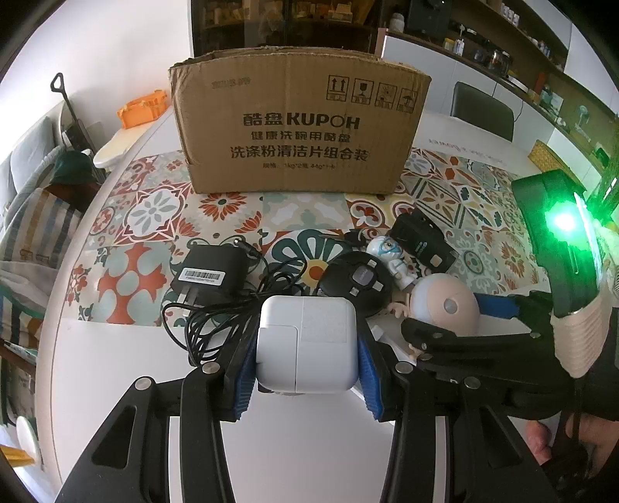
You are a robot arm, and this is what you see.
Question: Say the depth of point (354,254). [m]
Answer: 0.187 m.

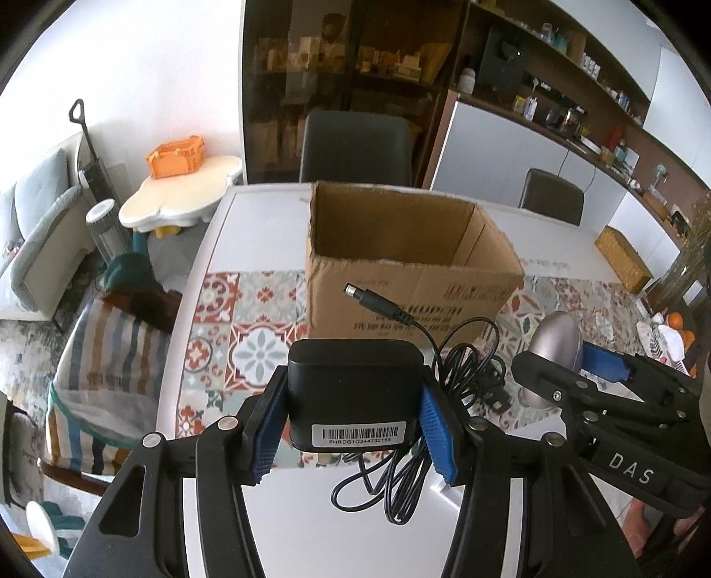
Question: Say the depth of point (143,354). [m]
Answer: 0.339 m.

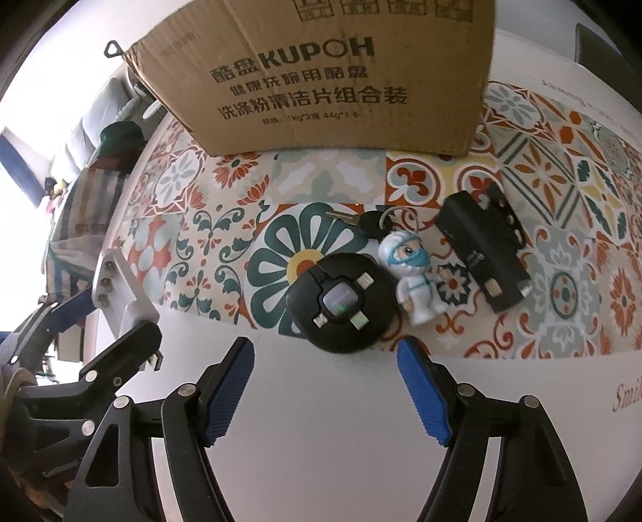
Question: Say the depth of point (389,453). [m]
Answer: 0.116 m.

